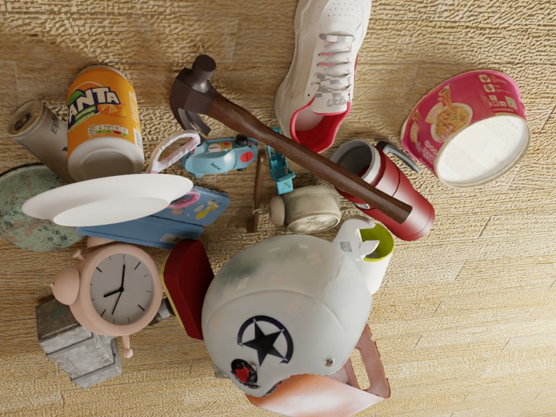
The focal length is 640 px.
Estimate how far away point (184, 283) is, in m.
0.952
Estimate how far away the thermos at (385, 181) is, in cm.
94.8
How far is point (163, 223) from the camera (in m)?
0.878
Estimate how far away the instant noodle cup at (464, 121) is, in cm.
90.6
